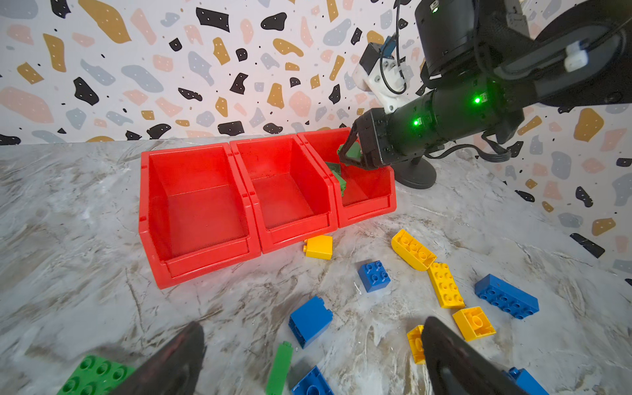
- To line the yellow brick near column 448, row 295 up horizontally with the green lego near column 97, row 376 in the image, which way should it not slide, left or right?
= right
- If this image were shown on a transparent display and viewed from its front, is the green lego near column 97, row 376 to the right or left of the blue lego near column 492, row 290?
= left
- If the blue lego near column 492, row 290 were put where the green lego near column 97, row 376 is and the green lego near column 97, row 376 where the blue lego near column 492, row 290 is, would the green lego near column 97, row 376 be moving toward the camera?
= no
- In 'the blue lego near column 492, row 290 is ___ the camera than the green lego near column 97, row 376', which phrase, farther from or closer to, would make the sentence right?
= farther from
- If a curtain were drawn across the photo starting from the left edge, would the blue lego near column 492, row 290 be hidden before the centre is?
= no
